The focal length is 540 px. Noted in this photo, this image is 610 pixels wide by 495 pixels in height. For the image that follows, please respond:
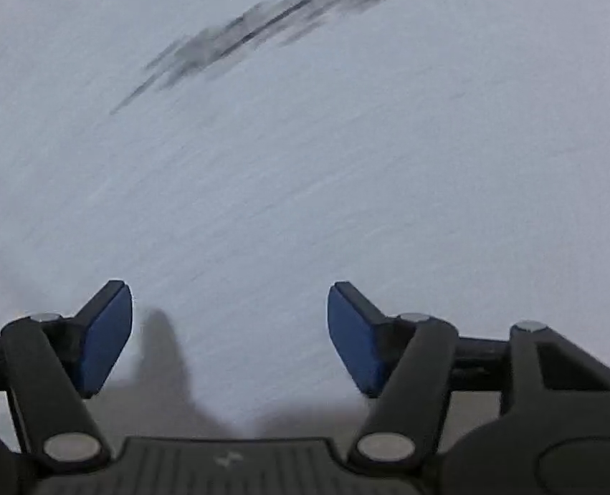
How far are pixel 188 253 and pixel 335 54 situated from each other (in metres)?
0.126

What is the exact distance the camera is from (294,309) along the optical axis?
21.7 cm

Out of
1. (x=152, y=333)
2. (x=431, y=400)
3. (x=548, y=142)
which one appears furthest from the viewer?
(x=548, y=142)

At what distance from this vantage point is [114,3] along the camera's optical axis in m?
0.283

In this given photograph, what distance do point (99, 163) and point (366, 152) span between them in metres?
0.126

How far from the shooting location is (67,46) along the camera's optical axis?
0.271 meters

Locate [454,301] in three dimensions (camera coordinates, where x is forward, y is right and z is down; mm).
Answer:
(217, 62, 23)

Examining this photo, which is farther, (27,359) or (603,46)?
(603,46)

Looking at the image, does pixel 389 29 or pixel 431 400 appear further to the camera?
pixel 389 29

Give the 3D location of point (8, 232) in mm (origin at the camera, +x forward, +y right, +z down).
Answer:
(231, -141, -4)

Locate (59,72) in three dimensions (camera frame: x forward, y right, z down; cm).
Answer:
(26.4, -13.5, -9.5)

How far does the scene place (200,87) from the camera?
0.258 metres

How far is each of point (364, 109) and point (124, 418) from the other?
17.6cm

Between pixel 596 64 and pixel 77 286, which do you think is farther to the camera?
pixel 596 64

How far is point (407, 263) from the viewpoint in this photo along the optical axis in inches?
8.81

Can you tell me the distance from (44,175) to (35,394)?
198 millimetres

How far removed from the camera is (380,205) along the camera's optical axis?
0.233m

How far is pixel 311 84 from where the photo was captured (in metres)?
0.257

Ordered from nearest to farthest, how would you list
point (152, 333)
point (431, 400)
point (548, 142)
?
1. point (431, 400)
2. point (152, 333)
3. point (548, 142)

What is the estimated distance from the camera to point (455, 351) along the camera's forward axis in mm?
102

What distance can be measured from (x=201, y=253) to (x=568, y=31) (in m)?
0.243

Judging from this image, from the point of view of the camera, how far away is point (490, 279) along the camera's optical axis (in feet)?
0.724

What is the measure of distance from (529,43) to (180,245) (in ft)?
0.708
